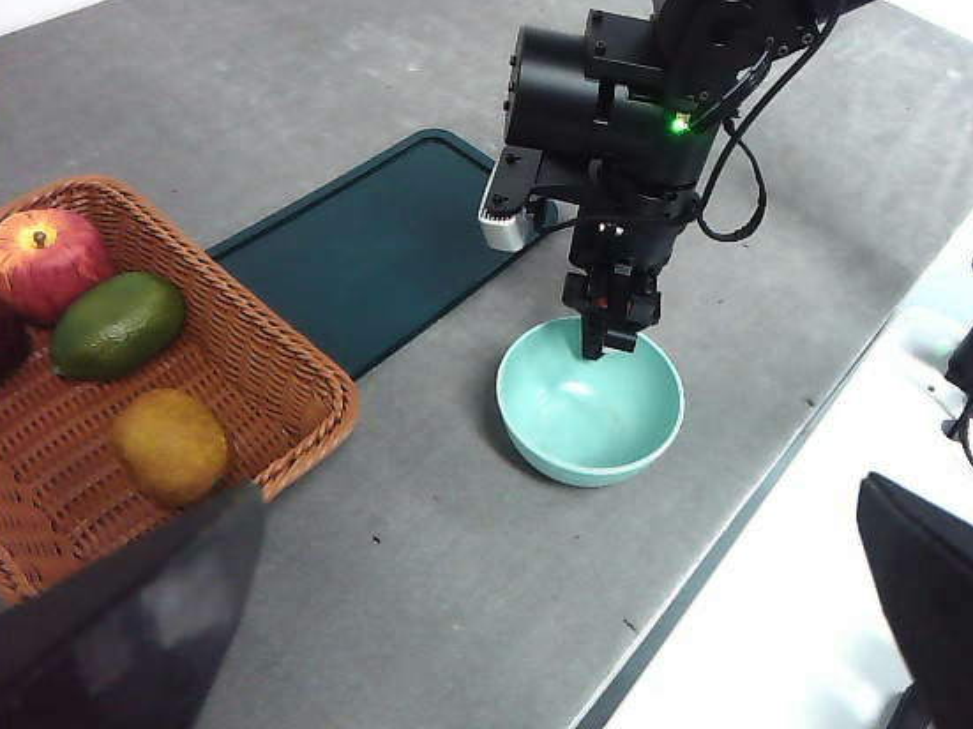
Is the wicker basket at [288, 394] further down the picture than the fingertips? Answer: No.
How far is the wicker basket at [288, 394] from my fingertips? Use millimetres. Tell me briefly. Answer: The fingertips are 419 mm from the wicker basket.
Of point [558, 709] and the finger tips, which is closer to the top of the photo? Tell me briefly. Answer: The finger tips are closer to the top edge than point [558, 709].
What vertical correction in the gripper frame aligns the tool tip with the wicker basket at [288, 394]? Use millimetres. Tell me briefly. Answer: Move 157 mm down.
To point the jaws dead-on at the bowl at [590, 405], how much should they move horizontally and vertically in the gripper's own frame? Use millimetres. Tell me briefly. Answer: Shift 17 mm right and 189 mm down.
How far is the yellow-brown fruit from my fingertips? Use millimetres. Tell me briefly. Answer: The fingertips are 396 mm from the yellow-brown fruit.
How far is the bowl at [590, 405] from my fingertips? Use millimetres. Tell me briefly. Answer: The fingertips are 437 mm from the bowl.
